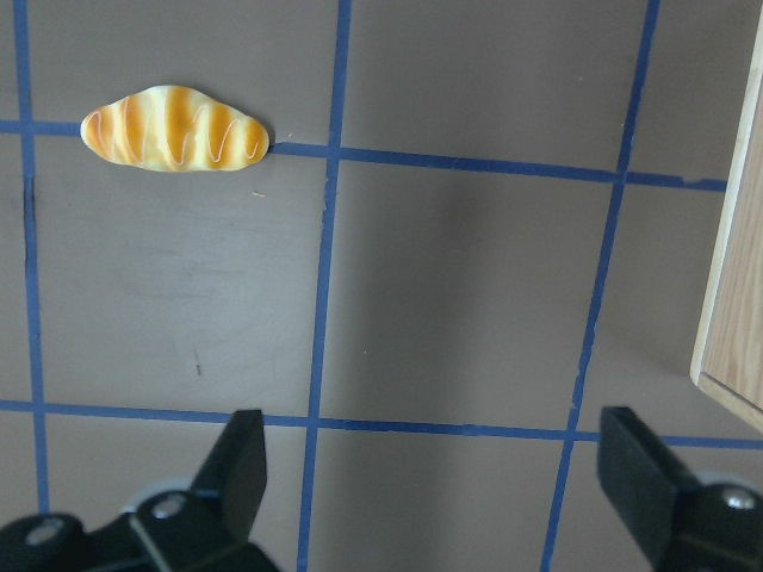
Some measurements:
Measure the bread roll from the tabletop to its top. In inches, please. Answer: 1.3 inches
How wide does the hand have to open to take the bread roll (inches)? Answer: 2.4 inches
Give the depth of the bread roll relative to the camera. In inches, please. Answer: 15.9 inches
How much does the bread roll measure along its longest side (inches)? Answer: 5.2 inches
